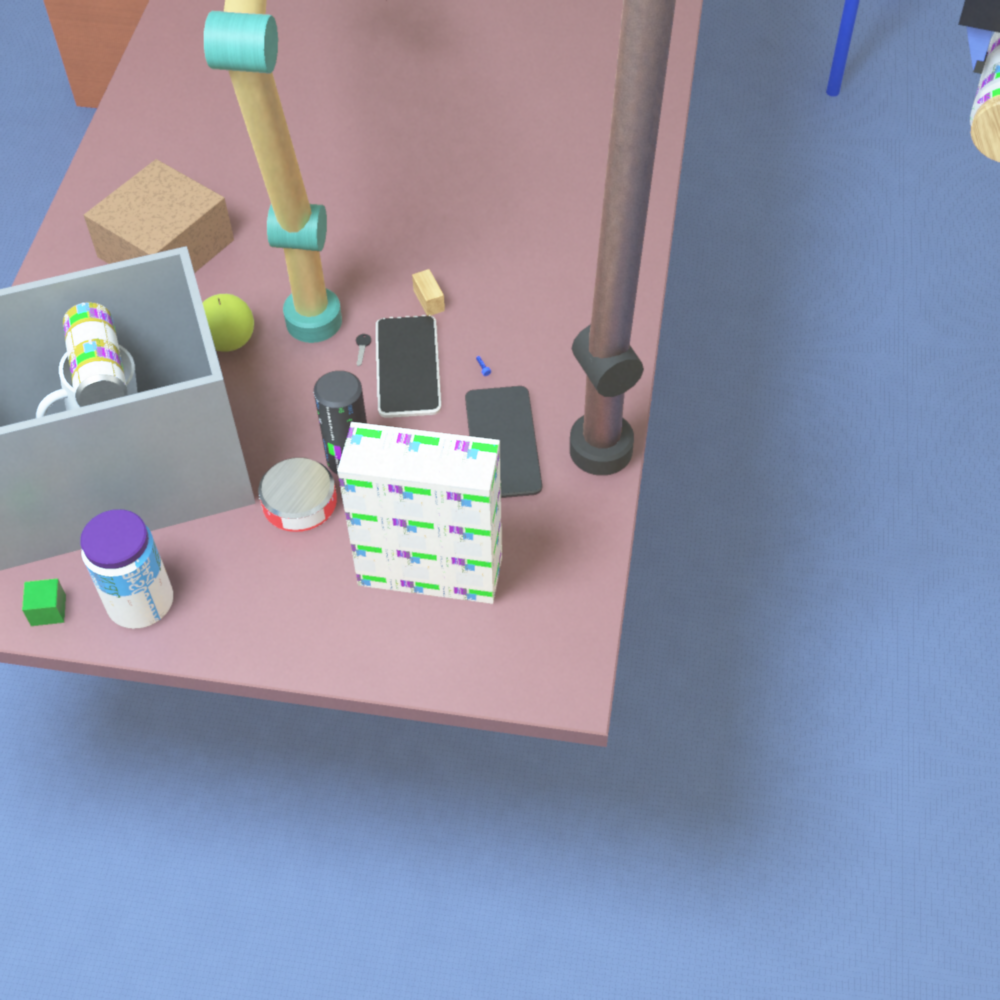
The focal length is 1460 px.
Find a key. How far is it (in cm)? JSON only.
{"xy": [362, 345], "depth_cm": 179.7}
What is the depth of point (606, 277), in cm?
144.3
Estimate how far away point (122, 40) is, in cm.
289.8
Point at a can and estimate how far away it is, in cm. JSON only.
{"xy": [93, 354], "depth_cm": 151.4}
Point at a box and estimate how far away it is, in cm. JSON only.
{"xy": [160, 218], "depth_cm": 182.7}
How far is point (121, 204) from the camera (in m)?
1.843
